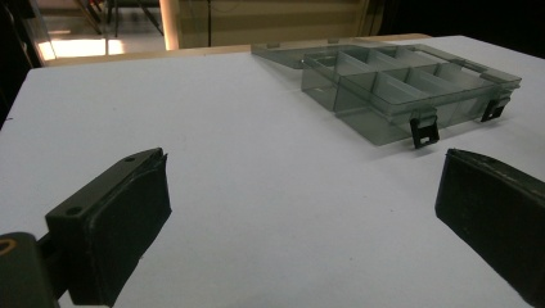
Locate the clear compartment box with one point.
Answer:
(392, 84)

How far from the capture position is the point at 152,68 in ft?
1.15

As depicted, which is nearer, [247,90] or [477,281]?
[477,281]

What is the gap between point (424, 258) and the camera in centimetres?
15.9

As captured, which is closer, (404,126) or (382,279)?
(382,279)

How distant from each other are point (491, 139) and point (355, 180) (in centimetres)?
17.2

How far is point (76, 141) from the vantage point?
21.9cm

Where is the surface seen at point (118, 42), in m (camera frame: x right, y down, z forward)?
(-1.199, -0.869, 2.160)

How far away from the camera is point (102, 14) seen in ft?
8.12

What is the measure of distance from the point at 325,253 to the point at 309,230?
0.02 m

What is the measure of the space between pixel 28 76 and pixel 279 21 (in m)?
1.46

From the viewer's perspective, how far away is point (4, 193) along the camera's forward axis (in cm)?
17.2

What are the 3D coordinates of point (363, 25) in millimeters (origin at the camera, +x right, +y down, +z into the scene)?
(544, -779, 1670)

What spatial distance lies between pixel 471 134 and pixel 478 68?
0.308ft

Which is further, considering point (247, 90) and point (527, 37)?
point (527, 37)

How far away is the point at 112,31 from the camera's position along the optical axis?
241.6 cm

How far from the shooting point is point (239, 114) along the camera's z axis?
273mm

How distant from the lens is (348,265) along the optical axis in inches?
5.98
